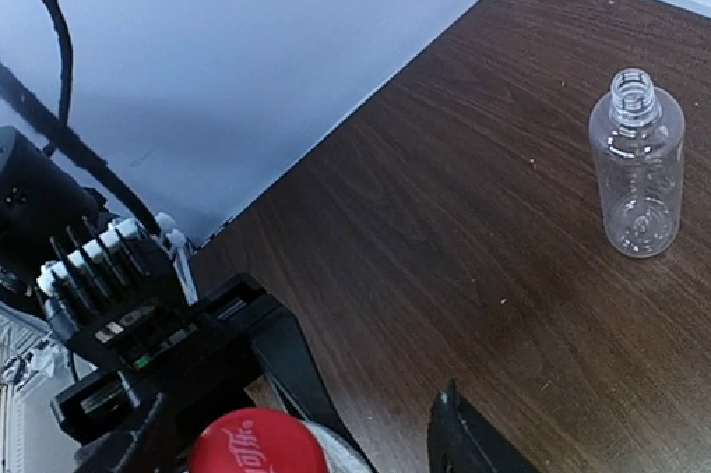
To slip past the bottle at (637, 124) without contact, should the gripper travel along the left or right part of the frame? left
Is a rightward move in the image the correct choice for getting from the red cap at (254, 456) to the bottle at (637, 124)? yes
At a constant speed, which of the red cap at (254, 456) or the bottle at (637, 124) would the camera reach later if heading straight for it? the bottle
